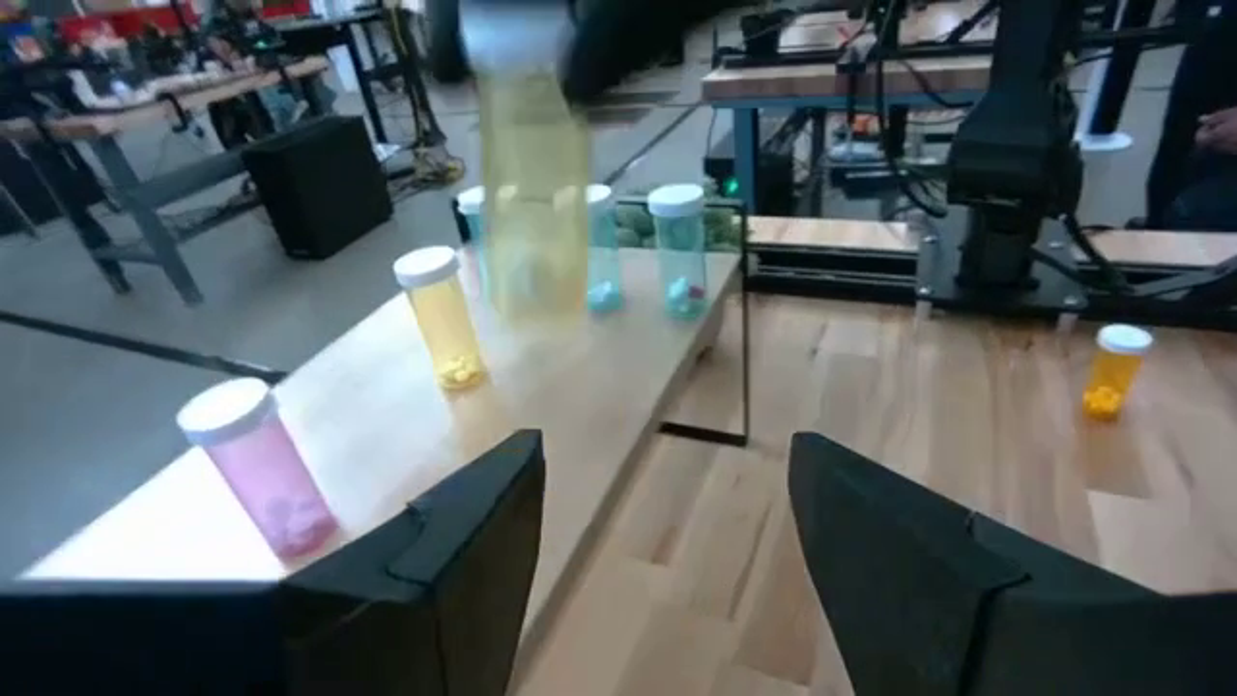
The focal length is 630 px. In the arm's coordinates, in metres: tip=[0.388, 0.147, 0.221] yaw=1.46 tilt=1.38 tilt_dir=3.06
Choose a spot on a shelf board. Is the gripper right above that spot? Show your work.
Shelf board: at (582, 414)
Going straight down, the gripper lands: below the image
Error right in the image ≈ -0.039 m
Error up in the image ≈ 0.127 m
Image right, in the arm's axes = (cos(yaw), sin(yaw)) = (cos(1.46), sin(1.46)) = (0.111, 0.994)
Image up, in the arm's axes = (-sin(yaw), cos(yaw)) = (-0.994, 0.111)
Move = error right × image right + error up × image up = -0.039 × (0.111, 0.994) + 0.127 × (-0.994, 0.111) = (-0.131, -0.025) m
Target = tip + move = (0.388, 0.147) + (-0.131, -0.025) = (0.257, 0.122) m
Distance to move = √((-0.131)² + (-0.025)²) = 0.133 m
Lined up (within 0.02 m)? 0.133 ≥ 0.02, so no
